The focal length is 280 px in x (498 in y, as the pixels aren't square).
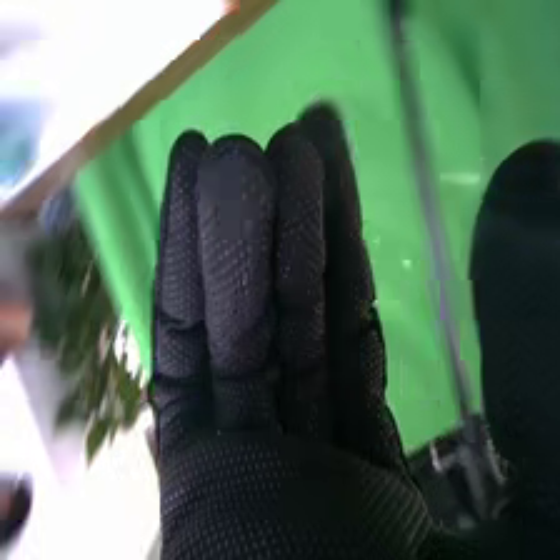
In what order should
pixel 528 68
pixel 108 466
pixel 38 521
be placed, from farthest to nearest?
1. pixel 108 466
2. pixel 38 521
3. pixel 528 68

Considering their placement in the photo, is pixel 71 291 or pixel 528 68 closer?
pixel 528 68

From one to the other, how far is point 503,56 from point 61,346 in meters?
3.163

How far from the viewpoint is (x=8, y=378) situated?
220.7 centimetres

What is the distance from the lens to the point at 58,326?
240.0 cm

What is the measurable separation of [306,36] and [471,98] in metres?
0.647

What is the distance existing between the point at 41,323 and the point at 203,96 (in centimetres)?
222.7

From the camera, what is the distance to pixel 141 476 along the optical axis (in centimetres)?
325.3

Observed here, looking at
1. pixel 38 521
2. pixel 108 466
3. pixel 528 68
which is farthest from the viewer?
pixel 108 466

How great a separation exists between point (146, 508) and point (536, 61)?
12.544ft

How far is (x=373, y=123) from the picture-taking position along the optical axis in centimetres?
112.6

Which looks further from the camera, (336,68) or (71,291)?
(71,291)

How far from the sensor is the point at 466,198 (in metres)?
1.126

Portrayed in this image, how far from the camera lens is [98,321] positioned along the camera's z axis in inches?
97.03

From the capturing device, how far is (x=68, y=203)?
2.329 m

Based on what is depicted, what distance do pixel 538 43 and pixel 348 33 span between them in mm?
674

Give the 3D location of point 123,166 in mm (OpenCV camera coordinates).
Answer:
(-666, -264, 1175)

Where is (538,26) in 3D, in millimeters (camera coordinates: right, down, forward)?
(919, -509, 1009)

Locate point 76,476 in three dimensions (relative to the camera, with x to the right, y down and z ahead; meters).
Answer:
(-1.845, 0.996, 2.498)

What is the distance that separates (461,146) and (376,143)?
0.323m

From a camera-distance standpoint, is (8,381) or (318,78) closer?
(318,78)

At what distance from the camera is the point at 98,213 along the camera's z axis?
116.8 cm

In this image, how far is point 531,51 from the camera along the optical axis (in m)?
1.019
